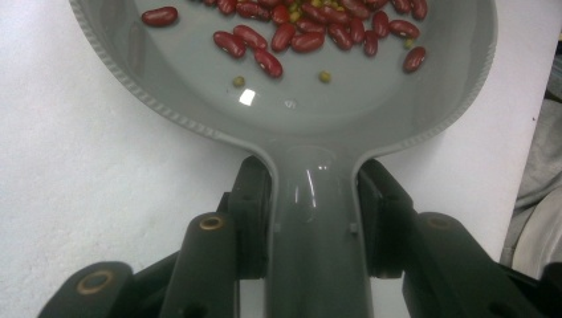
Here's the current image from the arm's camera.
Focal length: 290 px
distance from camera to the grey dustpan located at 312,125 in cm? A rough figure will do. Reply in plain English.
The grey dustpan located at 312,125 sits about 11 centimetres away.

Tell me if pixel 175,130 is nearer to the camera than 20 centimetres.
Yes.

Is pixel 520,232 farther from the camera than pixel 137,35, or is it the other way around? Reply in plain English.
Pixel 520,232 is the farther one.

